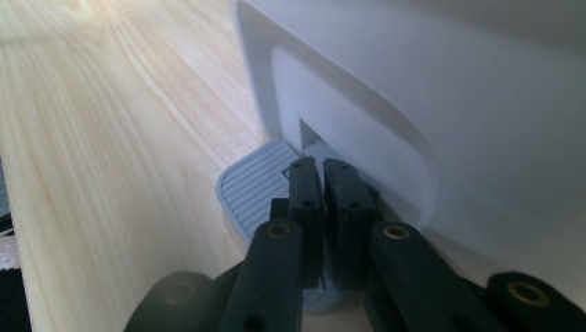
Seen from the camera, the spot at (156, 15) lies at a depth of 9.2 inches.
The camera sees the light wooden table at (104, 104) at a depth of 6.9 inches.
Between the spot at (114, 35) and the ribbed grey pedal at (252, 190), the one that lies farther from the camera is the spot at (114, 35).
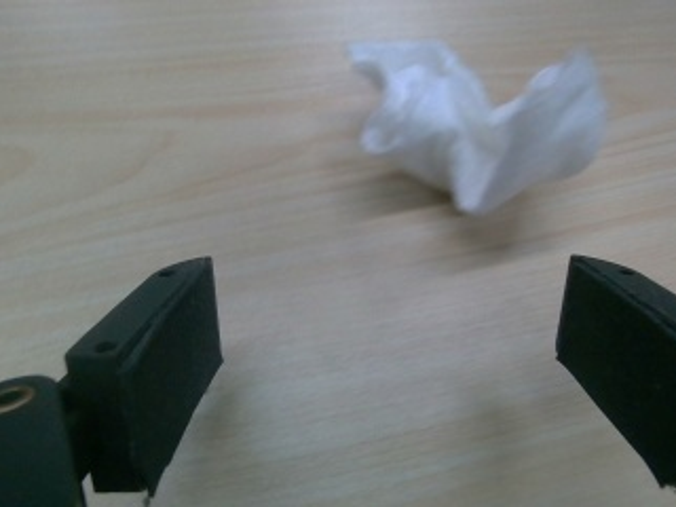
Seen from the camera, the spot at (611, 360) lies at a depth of 3.2 inches.
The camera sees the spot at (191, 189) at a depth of 5.7 inches.
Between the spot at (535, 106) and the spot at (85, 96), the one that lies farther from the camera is the spot at (85, 96).
